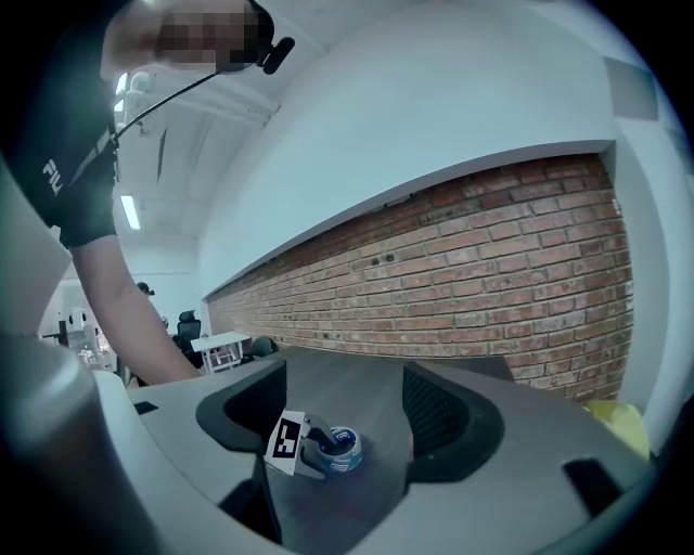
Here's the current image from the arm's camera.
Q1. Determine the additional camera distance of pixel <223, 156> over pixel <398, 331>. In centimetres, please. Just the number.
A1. 84.2

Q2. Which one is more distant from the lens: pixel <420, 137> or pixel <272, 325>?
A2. pixel <272, 325>

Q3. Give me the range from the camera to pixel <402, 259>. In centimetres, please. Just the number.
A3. 66.1

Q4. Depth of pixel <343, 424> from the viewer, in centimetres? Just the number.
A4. 34.2

